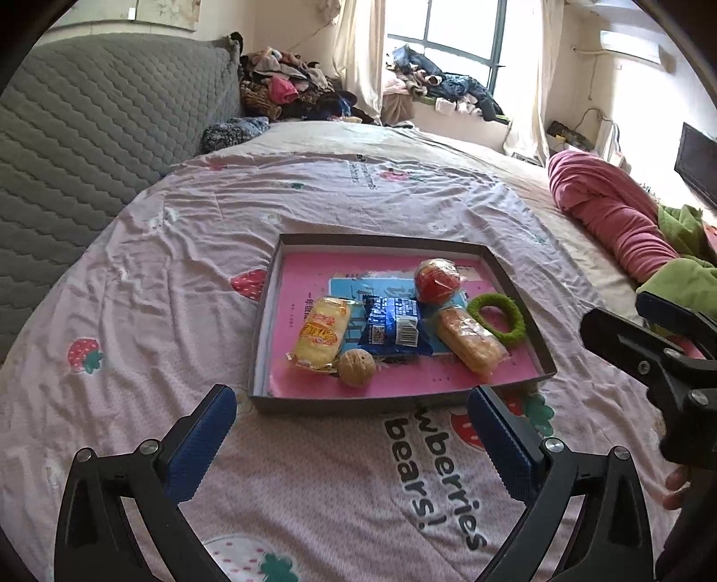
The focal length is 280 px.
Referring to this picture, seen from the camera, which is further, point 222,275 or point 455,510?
point 222,275

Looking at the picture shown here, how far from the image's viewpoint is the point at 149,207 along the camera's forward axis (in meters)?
0.450

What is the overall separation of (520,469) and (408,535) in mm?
154

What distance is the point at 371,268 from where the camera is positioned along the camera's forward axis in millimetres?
369

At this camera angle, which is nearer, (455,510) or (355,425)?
(455,510)

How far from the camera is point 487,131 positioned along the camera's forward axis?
2593mm

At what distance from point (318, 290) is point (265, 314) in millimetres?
79

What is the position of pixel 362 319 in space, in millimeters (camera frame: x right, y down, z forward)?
(9, 15, 299)

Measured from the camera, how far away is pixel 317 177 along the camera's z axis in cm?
58.6

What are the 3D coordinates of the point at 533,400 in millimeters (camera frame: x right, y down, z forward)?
(196, 104, 243)

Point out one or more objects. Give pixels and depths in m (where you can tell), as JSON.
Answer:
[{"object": "green ring", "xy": [495, 318]}, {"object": "blue packet", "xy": [395, 327], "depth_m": 0.268}, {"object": "yellow snack pack", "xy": [321, 334], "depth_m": 0.254}, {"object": "strawberry-print bedspread", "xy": [179, 278], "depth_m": 0.327}, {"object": "shallow dark-walled tray", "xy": [265, 314], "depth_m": 0.276}, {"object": "small tan ball", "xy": [356, 367], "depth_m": 0.237}]

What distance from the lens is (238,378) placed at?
244 millimetres

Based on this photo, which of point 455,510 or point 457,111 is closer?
point 455,510

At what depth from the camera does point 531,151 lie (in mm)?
2193

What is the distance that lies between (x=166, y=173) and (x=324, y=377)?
2.984 ft

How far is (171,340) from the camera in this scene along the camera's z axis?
258 mm

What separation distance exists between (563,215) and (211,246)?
1001 mm

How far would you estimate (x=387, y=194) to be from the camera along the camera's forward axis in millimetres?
540
